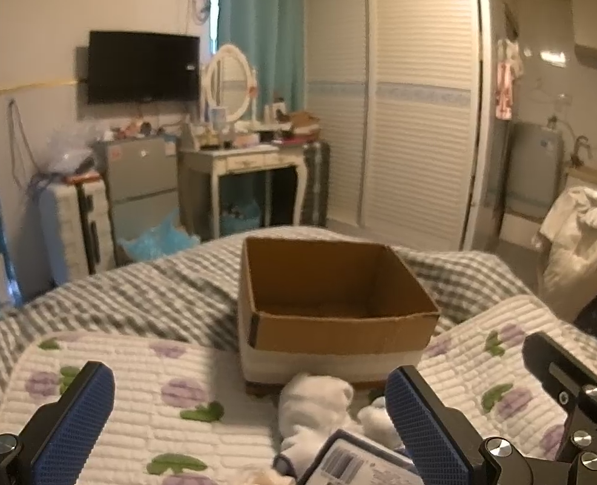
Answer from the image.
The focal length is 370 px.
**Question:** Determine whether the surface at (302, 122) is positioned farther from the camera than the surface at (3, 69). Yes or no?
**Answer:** yes

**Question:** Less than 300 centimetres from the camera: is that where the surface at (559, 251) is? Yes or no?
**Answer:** yes

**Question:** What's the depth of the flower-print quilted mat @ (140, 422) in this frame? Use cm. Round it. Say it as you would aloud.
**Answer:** thirty centimetres

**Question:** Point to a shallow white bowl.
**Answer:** not in the image

